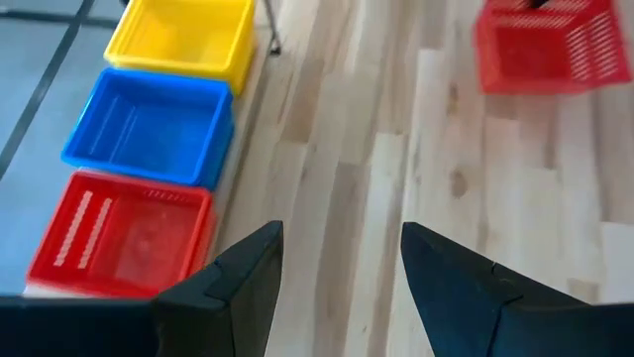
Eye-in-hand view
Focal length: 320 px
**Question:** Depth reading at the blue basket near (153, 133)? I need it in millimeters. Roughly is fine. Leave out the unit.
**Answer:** 398

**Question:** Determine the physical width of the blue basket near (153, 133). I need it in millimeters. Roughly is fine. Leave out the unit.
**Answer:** 158

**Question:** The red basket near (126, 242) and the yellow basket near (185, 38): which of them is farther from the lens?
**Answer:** yellow basket

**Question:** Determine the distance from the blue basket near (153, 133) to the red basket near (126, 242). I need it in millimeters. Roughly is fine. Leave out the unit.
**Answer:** 135

